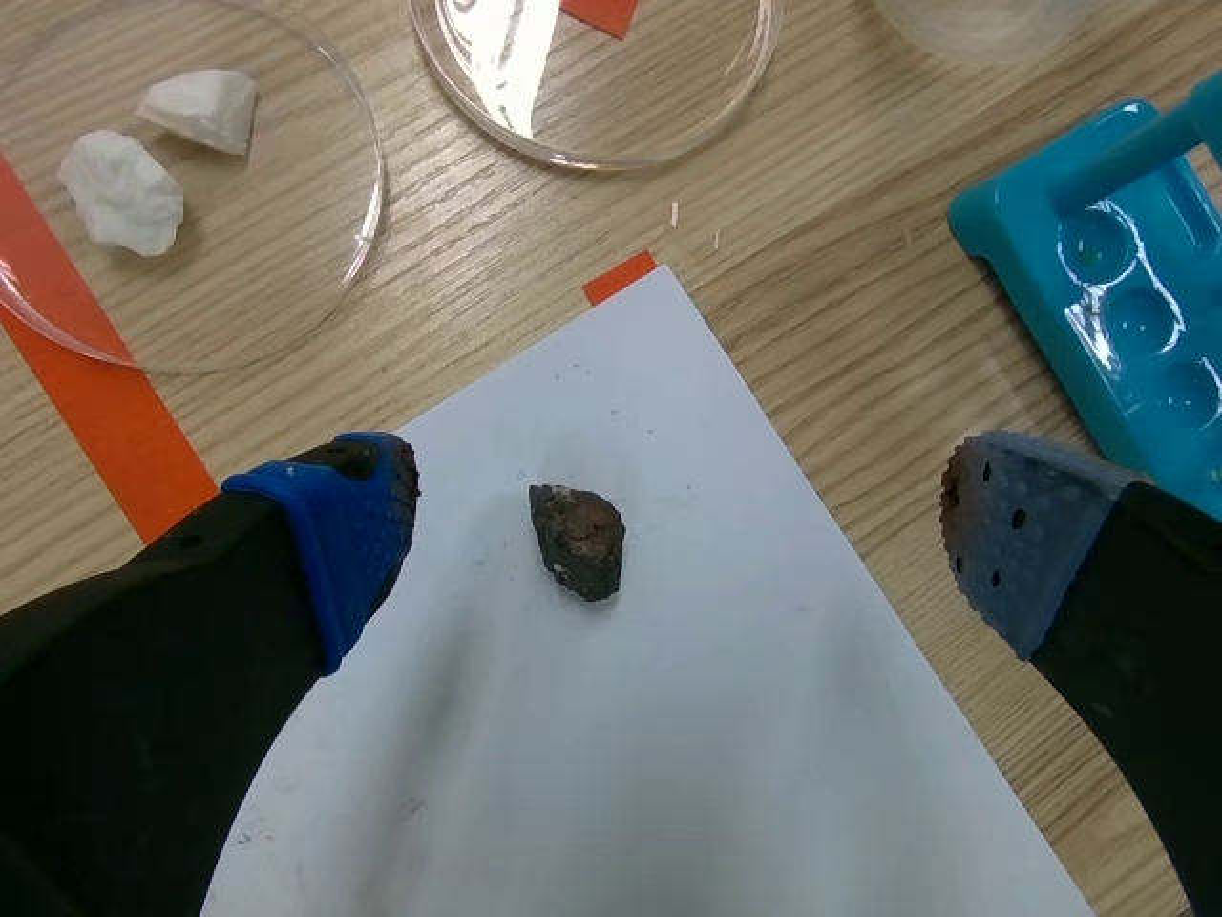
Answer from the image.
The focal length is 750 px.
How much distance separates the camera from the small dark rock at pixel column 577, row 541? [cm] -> Somewhere near 15.8 centimetres.
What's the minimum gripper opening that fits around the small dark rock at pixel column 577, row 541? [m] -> 0.018 metres or so.
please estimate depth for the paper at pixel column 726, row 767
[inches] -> 7.0 inches, roughly.
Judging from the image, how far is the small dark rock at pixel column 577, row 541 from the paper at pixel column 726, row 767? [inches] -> 2.7 inches or so.
